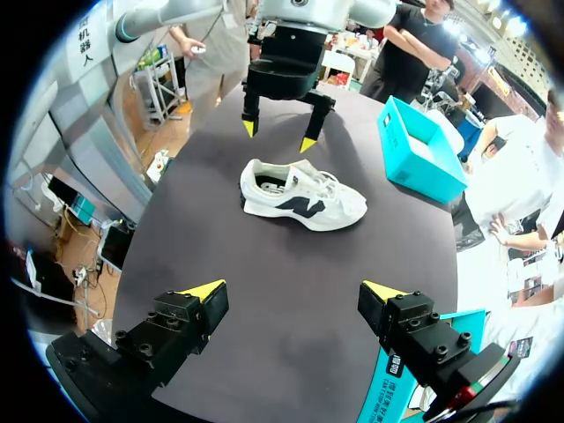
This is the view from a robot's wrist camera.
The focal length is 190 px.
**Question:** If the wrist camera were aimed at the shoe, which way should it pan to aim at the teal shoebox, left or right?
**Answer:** Right.

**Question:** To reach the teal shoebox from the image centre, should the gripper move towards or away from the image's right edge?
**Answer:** Towards.

